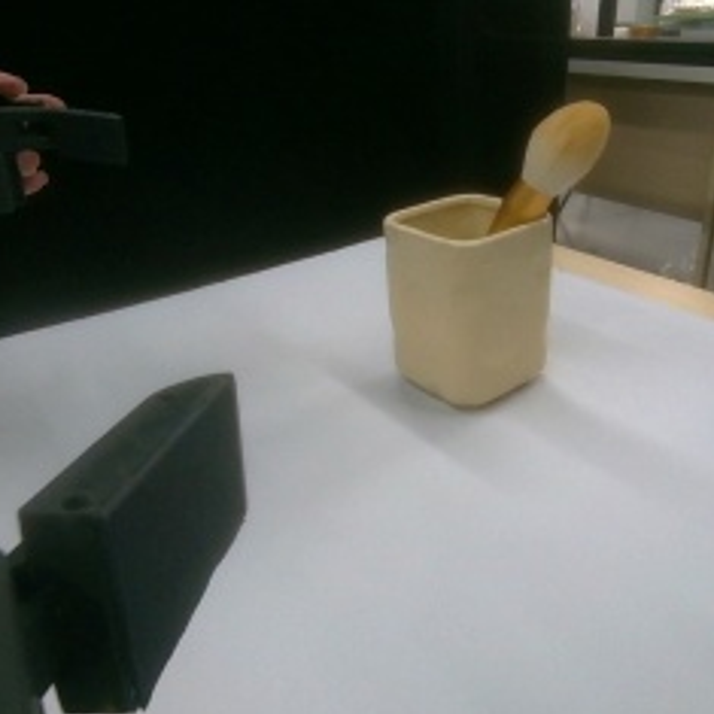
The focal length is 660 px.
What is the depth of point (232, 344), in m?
0.498
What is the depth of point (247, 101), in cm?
81.1
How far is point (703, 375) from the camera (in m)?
0.439
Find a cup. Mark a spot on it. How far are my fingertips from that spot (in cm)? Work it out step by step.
Where the fingertips would meet: pixel (488, 403), depth ≈ 11.2 cm
Cup: pixel (466, 274), depth ≈ 36.1 cm
Ahead = object depth - fingertip depth = 36.1 - 11.2 = 24.9 cm
Right of the fingertips ≈ 0.8 cm
Down from the fingertips ≈ -5.5 cm
Total distance = √(ahead² + right² + down²) = √(24.9² + 0.8² + (-5.5)²) = 25.5 cm
